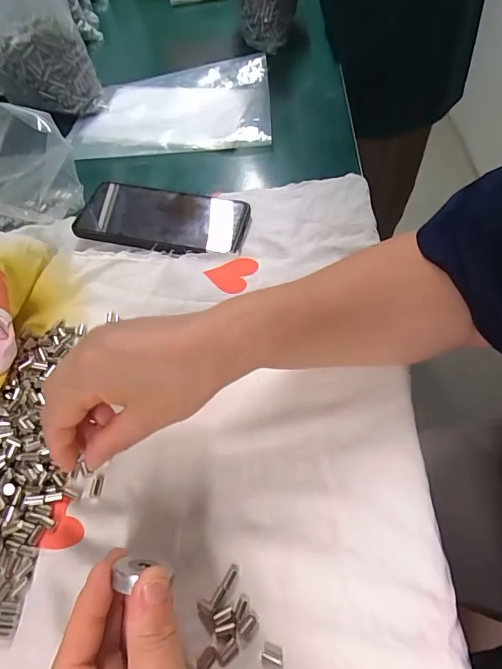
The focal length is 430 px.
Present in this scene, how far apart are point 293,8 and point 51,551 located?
76.6 centimetres

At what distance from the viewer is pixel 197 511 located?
0.874 feet

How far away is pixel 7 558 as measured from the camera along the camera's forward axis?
0.259m

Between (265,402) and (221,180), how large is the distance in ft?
0.926

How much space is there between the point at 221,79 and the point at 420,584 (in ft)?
2.003

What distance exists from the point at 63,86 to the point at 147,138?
137 millimetres

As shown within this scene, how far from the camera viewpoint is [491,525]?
0.414 m

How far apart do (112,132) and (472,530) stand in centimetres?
60.9

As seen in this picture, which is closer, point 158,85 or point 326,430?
point 326,430

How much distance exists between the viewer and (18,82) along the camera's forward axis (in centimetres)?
55.1

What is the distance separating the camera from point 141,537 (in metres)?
0.260

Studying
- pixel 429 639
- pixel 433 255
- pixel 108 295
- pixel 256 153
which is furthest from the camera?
pixel 256 153

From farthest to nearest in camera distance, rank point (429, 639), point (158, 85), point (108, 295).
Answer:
point (158, 85)
point (108, 295)
point (429, 639)

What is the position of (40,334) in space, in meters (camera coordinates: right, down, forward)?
(-0.176, 0.000, 0.363)

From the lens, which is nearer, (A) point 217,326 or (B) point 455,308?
(A) point 217,326

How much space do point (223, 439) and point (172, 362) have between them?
8.8cm

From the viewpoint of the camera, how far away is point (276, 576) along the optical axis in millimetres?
246

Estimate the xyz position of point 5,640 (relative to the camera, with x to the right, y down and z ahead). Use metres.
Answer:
(-0.133, 0.166, 0.235)

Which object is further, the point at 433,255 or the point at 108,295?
the point at 108,295

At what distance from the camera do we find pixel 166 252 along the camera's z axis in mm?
398

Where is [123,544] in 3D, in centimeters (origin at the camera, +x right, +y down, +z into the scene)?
(-7.6, 12.5, 25.8)

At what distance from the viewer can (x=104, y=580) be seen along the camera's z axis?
0.647 feet

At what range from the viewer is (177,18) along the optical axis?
2.771ft
